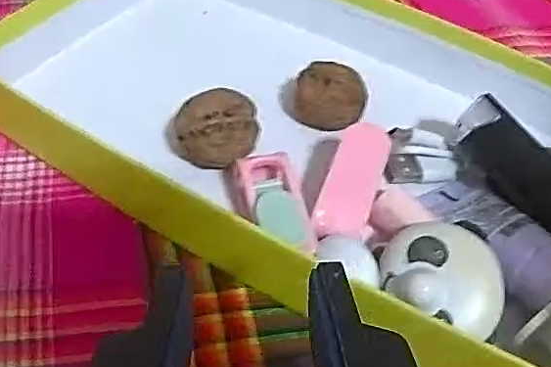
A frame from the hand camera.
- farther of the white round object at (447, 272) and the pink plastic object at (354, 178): The pink plastic object.
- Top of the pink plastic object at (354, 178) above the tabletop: 1.2 in.
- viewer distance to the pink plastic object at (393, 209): 7.9 in.
